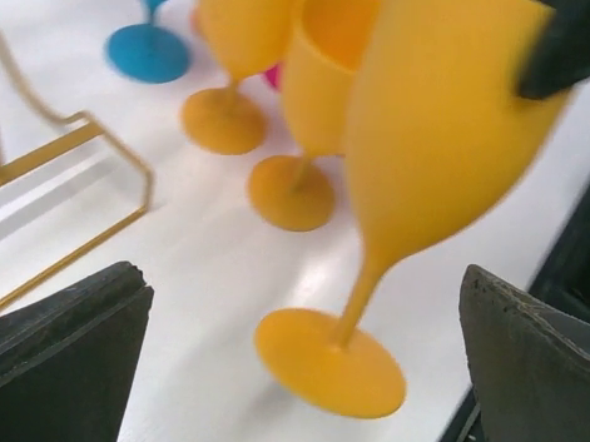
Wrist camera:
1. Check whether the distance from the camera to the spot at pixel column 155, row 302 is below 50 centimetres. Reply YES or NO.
YES
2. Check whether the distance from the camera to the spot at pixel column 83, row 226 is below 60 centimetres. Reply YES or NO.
YES
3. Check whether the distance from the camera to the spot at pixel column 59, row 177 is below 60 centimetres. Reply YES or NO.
YES
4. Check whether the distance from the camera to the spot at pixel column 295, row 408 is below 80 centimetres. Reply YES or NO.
YES
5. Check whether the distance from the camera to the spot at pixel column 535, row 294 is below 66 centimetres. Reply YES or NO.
YES
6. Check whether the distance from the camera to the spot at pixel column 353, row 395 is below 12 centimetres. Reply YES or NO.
NO
